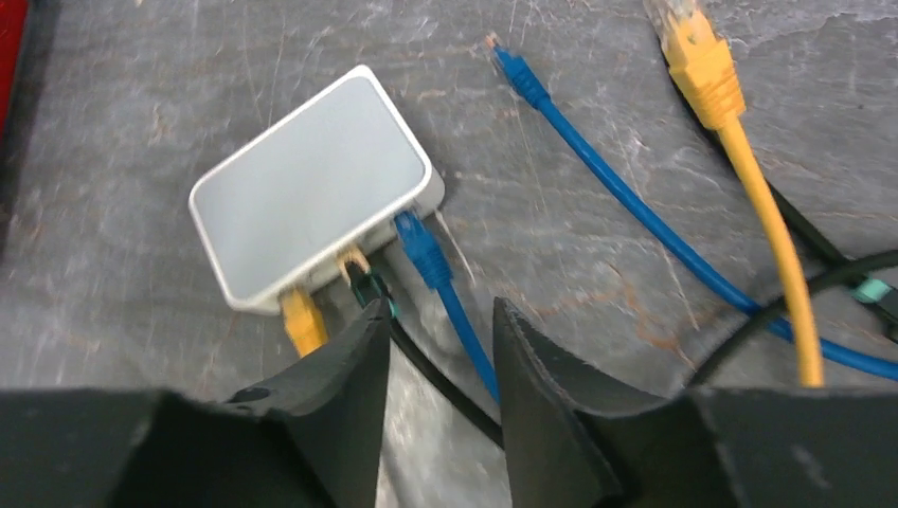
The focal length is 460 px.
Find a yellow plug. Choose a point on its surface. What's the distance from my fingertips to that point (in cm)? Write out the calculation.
Where the fingertips would meet: pixel (443, 308), depth ≈ 14.9 cm
Yellow plug: pixel (304, 322), depth ≈ 18.9 cm
Ahead = object depth - fingertip depth = 18.9 - 14.9 = 4.0 cm
Right of the fingertips ≈ -5.8 cm
Down from the fingertips ≈ 1.0 cm
Total distance = √(ahead² + right² + down²) = √(4.0² + (-5.8)² + 1.0²) = 7.1 cm
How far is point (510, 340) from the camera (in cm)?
10.5
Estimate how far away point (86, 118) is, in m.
0.26
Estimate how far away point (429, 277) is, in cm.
18.7
